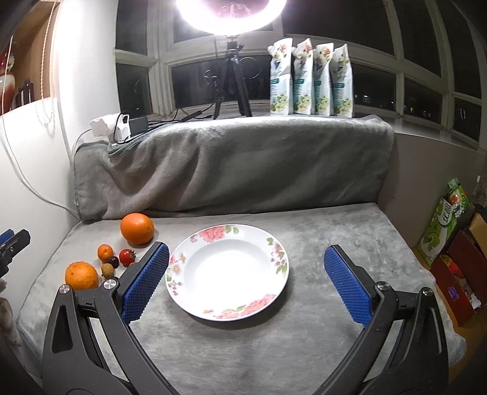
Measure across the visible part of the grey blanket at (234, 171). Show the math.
Physical size ~ 19.9 cm
Opposite edges: (231, 119), (237, 213)
Size in pixels = sqrt((237 - 231)**2 + (213 - 119)**2) = 94 px
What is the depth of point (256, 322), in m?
0.194
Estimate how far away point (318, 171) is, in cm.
36.3
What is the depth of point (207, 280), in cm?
25.6
